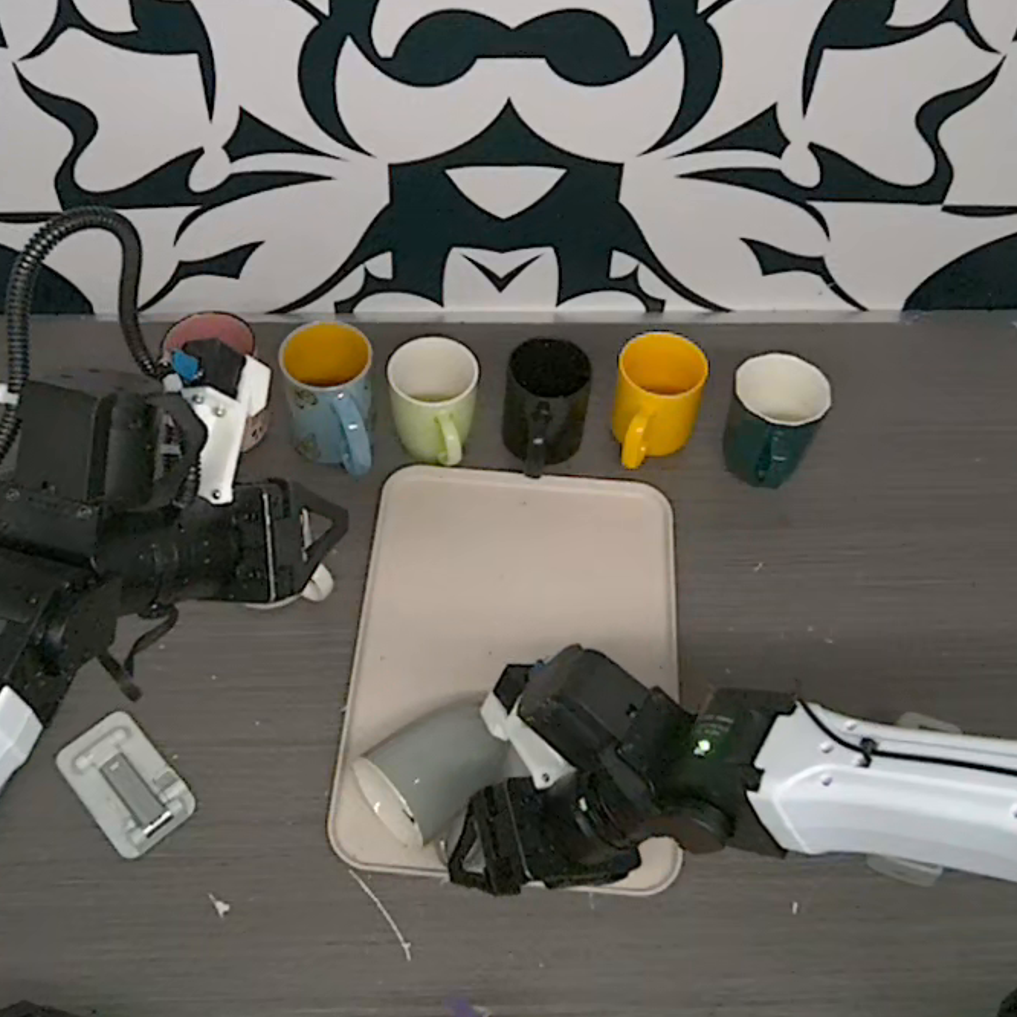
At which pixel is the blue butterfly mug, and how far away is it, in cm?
(327, 379), 103.6 cm
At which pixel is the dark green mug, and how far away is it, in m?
(778, 410), 1.055 m
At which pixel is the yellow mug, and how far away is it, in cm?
(658, 387), 105.3 cm
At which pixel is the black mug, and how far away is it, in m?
(545, 388), 1.088 m
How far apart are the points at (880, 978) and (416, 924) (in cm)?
33.2
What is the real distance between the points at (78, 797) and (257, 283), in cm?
56.9
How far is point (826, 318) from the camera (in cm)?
126.8
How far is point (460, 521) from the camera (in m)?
1.056
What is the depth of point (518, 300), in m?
1.261
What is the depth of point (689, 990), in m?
0.820
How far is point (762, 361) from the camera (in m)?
1.054
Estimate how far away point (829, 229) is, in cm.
120.3
